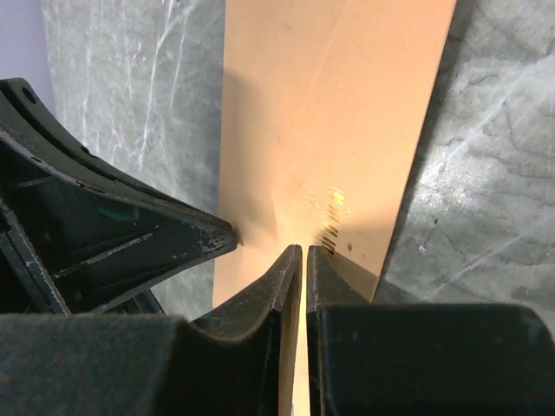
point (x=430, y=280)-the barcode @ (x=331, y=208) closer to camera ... point (x=430, y=280)
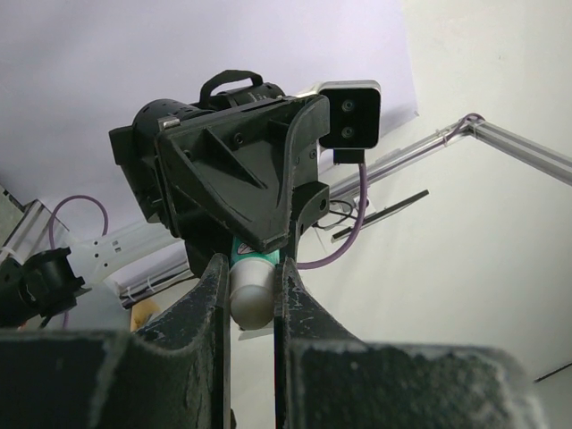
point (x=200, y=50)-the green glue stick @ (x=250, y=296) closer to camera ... green glue stick @ (x=250, y=296)
